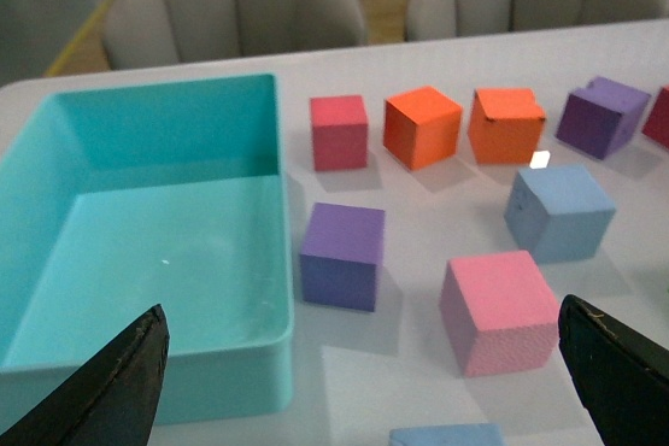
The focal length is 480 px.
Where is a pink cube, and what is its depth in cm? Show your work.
Location: (497, 300)
Edge pixels: (493, 254), (507, 372)
Size in the image = sqrt((507 - 493)**2 + (372 - 254)**2) = 119 px
Real size ~ 8.0 cm
Distance = focal length * real size / size in the image = 480 * 8.0 / 119 = 32.3 cm
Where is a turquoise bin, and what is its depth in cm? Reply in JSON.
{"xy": [135, 198], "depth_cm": 50.6}
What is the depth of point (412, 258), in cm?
42.2
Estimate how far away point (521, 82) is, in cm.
65.0
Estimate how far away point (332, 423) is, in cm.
31.7
